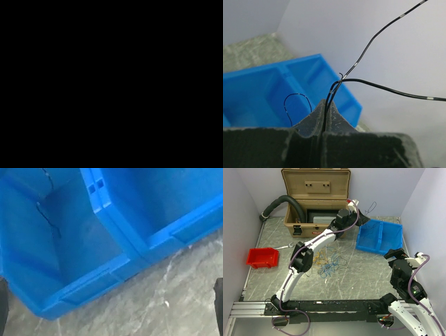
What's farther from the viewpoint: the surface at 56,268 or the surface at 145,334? surface at 56,268
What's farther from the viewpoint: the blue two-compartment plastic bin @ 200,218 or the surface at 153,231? surface at 153,231
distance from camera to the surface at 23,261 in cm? 47.5
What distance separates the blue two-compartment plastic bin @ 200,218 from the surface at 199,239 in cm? 3.3
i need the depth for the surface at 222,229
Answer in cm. 42.8
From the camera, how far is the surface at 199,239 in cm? 41.4
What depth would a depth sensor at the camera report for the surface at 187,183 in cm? 47.5
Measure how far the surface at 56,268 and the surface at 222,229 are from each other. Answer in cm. 23.4
